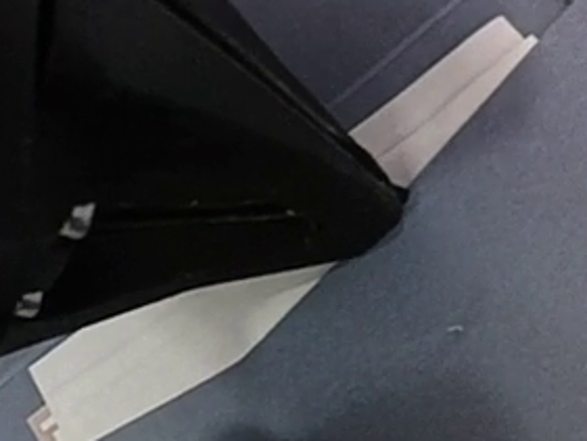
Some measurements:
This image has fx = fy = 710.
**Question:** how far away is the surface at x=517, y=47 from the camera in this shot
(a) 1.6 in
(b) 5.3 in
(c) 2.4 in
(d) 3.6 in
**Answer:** (b) 5.3 in

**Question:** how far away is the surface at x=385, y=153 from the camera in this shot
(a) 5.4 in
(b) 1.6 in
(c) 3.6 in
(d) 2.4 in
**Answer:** (a) 5.4 in

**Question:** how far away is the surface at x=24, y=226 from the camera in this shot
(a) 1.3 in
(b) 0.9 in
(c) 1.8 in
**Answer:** (c) 1.8 in

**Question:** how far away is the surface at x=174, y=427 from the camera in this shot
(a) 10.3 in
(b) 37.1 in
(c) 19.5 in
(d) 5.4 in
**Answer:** (d) 5.4 in

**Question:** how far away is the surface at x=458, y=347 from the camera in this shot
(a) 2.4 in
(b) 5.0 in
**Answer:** (b) 5.0 in

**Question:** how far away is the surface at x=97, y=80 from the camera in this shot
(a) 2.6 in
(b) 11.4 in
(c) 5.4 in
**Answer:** (a) 2.6 in

